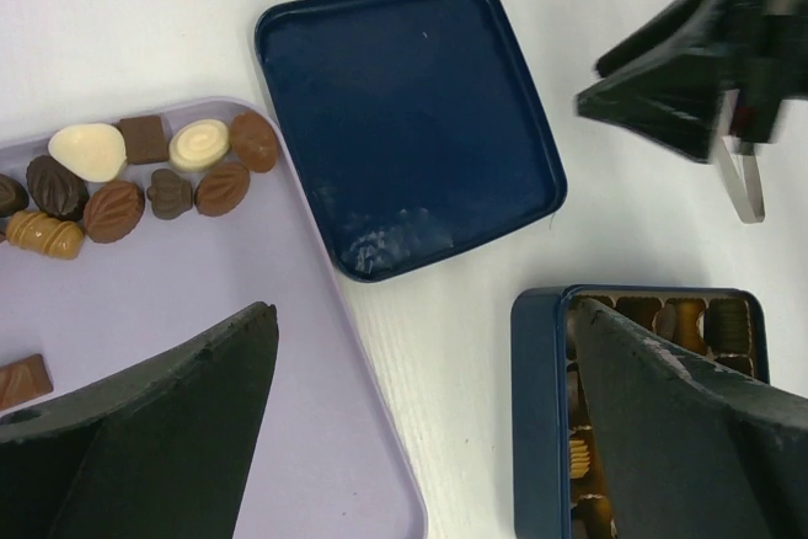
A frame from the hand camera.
With a horizontal ruler's zero at the left edge of the photo, which has the larger reading, the dark blue lid or the brown bar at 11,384? Format: JSON
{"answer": "the dark blue lid"}
To centre the brown bar in the photo, should the brown bar be slid right or left, as seen from the camera? Format: JSON
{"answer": "right"}
Suppose the dark blue lid and the brown bar were aligned directly in front of the lens, one behind the other. Which would be hidden, the brown bar or the dark blue lid? Format: JSON
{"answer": "the dark blue lid"}
Towing the dark blue lid and the brown bar away from the lens together, is the brown bar the trailing one? Format: JSON
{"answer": "yes"}
Which way should a virtual pan shift the view, right or left, so that the lilac tray at 149,287 drifts toward the edge? Format: JSON
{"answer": "right"}
